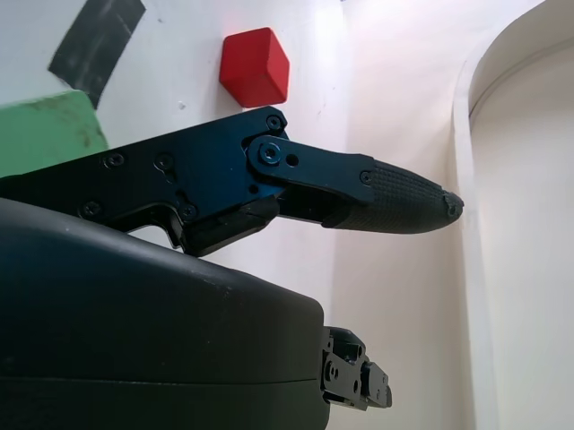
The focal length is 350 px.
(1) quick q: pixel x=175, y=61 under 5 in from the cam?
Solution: No
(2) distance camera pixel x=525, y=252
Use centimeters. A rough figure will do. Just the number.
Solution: 65
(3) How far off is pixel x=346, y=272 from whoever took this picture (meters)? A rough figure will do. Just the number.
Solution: 0.69
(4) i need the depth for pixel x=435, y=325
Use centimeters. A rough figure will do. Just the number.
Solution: 61
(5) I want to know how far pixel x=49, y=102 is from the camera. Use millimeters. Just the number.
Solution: 114
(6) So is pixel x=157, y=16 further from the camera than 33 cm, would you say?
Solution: No
